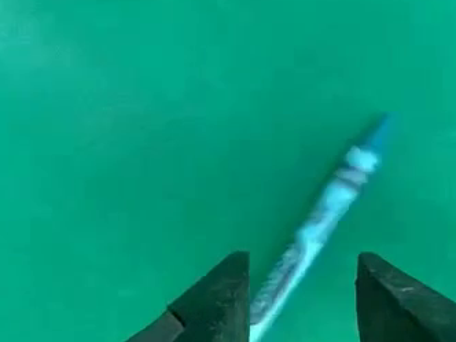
How far forward until the jaws are level with the blue crayon at (359, 165)? In m, please. Just the number.
=> 0.031
To line the hand up with the blue crayon at (359, 165), how far left or right, and how far up or down? In m, please. Just the number. Count left and up as positive.
=> (-0.016, 0.020)
